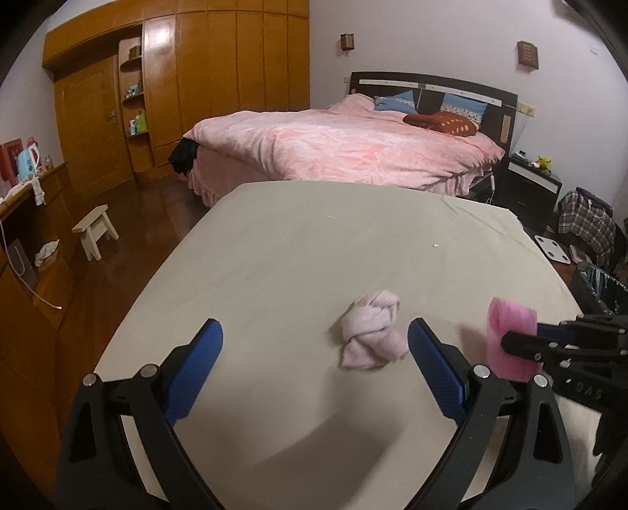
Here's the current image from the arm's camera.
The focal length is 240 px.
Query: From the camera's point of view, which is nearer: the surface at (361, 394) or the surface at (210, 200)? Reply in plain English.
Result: The surface at (361, 394), it seems.
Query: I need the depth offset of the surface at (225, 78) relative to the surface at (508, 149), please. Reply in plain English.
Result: It's 76.7 centimetres deeper.
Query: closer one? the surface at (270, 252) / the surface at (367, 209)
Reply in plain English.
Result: The surface at (270, 252), it seems.
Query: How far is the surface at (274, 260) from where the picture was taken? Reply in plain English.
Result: It's about 26.6 centimetres away.
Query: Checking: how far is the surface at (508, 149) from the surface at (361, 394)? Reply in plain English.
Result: Roughly 235.3 centimetres.
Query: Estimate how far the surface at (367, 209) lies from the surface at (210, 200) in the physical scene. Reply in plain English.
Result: roughly 109.4 centimetres
